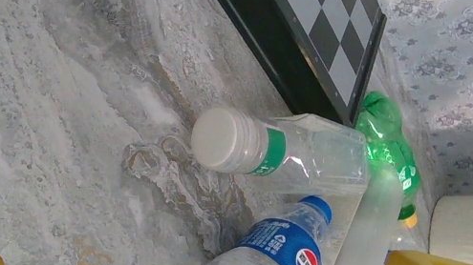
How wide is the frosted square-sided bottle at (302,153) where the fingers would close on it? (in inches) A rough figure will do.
~2 inches
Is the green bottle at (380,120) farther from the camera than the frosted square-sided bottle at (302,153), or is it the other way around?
the green bottle
